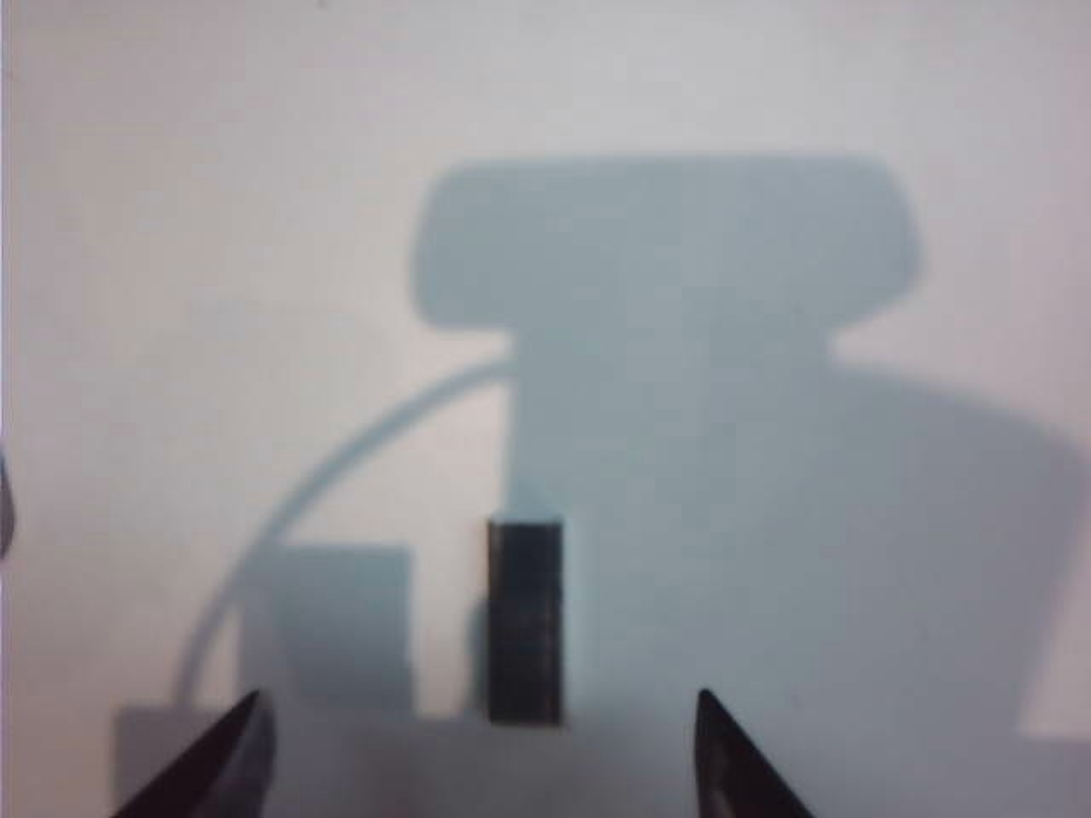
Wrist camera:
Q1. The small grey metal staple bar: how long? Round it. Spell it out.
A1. four centimetres

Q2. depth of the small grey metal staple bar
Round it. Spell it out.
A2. thirteen centimetres

